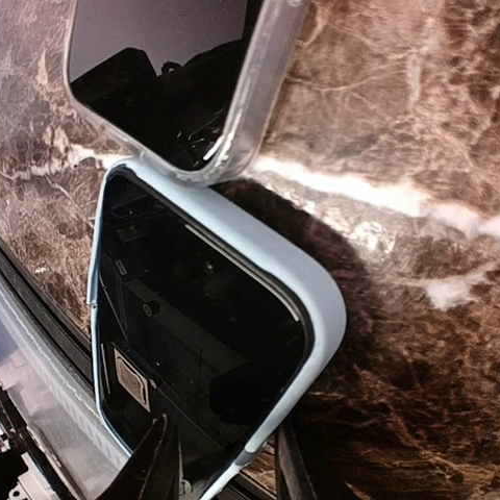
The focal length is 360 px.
**Question:** For the phone at pixel (219,322), give the up-or-down offset from the gripper's boresight in the wrist image. (in centimetres) Use a full sentence.
**Answer:** The TCP, moving up or down in the tool frame to center on the phone at pixel (219,322), needs to go 3.9 centimetres up.

**Question:** How far do the fingertips need to slide left or right to match up with the phone at pixel (219,322)? (in centimetres) Use a full sentence.
**Answer:** The arm's lateral step to align the jaws with the phone at pixel (219,322) is 0.2 centimetres to the left.

